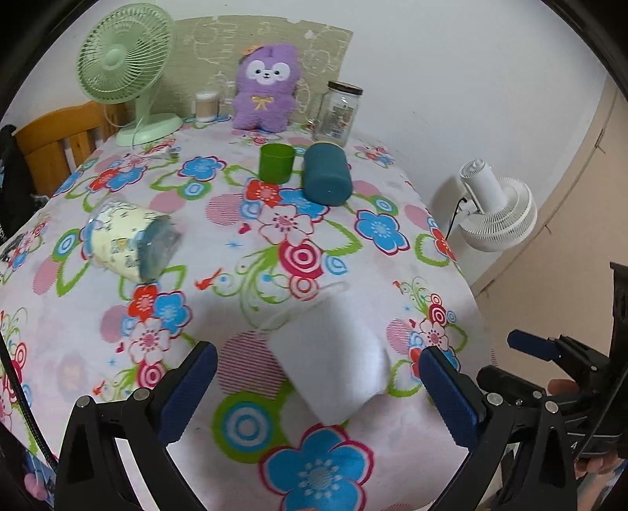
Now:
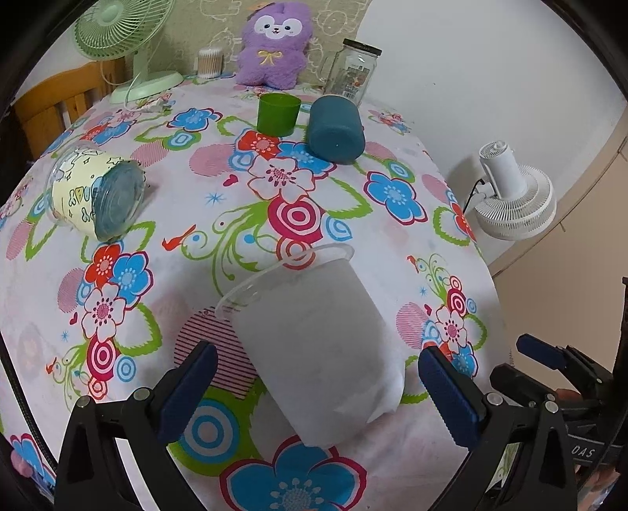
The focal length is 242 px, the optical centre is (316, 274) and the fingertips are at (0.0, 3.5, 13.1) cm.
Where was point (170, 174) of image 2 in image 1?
[190, 222]
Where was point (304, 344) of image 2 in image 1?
[318, 353]
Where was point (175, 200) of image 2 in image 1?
[200, 246]
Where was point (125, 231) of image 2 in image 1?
[160, 273]
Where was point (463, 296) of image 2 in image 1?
[443, 309]
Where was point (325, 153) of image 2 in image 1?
[320, 198]
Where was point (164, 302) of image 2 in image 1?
[204, 331]
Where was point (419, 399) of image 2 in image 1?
[411, 393]
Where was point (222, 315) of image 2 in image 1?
[256, 337]
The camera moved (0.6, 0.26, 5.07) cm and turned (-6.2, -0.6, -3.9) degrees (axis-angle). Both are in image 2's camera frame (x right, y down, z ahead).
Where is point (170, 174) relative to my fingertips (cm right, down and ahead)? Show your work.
In image 1: (190, 222)
Lens distortion: too large to triangulate
Depth by eye ≈ 18.9 cm
Right of the camera ≈ -14.1 cm
Down from the camera ≈ -9.7 cm
Offset = (right, down, depth) - fingertips = (-14.1, -9.7, 18.9) - (0.0, 3.5, 13.1) = (-14.1, -13.2, 5.8) cm
Would closing now pinch that exact spot? no
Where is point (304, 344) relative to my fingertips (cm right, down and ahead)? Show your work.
In image 1: (318, 353)
Lens distortion: too large to triangulate
Depth by eye ≈ 12.1 cm
Right of the camera = (x - centre x) × depth / focal length = (304 - 316) × 12.1 / 242 = -0.6 cm
Down from the camera = (y - centre y) × depth / focal length = (344 - 274) × 12.1 / 242 = 3.5 cm
Offset = (right, down, depth) - fingertips = (-0.6, 3.5, 12.1) - (0.0, 3.5, 13.1) = (-0.6, 0.0, -1.0) cm
Would closing now pinch that exact spot? yes
